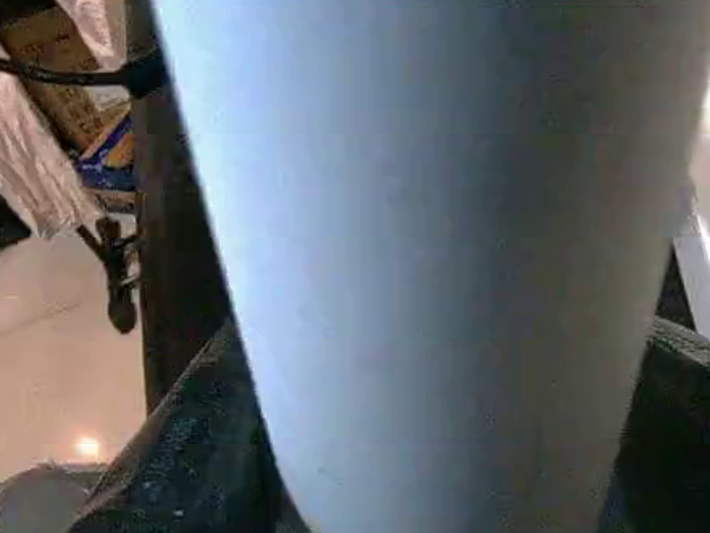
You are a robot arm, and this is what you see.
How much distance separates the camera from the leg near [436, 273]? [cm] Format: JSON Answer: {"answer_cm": 4.9}
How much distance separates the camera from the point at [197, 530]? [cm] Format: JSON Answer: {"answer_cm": 6.1}
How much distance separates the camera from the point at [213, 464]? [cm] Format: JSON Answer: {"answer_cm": 6.6}
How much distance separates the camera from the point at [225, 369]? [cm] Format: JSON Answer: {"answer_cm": 7.9}
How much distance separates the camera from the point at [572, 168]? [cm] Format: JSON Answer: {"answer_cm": 4.5}
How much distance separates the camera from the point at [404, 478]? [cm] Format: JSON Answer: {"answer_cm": 6.1}
